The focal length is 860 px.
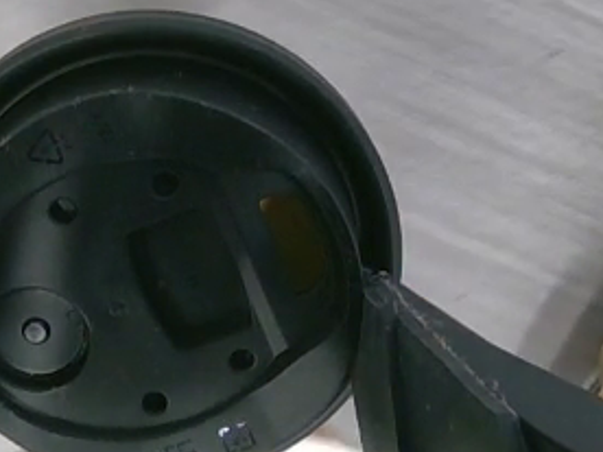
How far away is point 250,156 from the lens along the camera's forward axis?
5.21 inches

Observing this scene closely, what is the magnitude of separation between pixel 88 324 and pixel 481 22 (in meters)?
0.235

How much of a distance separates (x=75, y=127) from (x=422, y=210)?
229 millimetres

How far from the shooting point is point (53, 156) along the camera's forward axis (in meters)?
0.128

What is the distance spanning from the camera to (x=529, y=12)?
0.330 metres

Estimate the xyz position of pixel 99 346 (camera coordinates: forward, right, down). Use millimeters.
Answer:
(136, -33, 19)

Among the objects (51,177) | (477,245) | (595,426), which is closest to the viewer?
(595,426)

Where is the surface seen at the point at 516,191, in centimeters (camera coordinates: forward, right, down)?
(34.8, 8.2, -1.4)

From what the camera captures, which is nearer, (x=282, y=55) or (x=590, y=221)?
(x=282, y=55)

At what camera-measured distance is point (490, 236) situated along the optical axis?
0.351 meters

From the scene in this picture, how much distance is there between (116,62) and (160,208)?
0.99 inches

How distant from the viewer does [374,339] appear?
0.142 m

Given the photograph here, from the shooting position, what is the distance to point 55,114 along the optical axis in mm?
126

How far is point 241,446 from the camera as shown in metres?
0.145

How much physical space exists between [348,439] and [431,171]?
117 mm

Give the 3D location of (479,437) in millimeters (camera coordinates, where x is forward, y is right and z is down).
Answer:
(95, 19, 22)

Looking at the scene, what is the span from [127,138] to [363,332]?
2.04 inches

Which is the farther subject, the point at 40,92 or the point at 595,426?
the point at 40,92

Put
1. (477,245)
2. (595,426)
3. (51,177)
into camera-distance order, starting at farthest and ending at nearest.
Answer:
(477,245) > (51,177) > (595,426)

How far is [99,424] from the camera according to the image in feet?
0.458

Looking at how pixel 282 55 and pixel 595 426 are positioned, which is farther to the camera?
pixel 282 55

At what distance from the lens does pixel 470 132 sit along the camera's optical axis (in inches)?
13.28

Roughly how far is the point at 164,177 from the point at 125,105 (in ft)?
0.042
